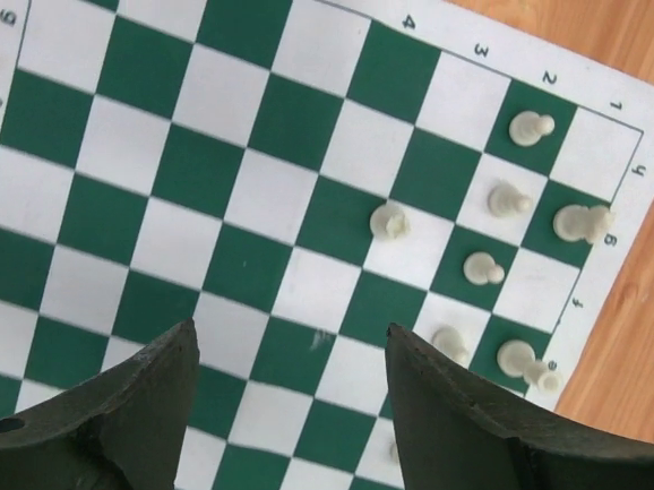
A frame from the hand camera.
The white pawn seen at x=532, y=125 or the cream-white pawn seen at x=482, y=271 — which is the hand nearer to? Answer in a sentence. The cream-white pawn is the nearer one.
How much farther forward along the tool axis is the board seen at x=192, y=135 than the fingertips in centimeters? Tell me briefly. 11.8 centimeters in the pointing direction.
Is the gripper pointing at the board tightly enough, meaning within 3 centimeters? No
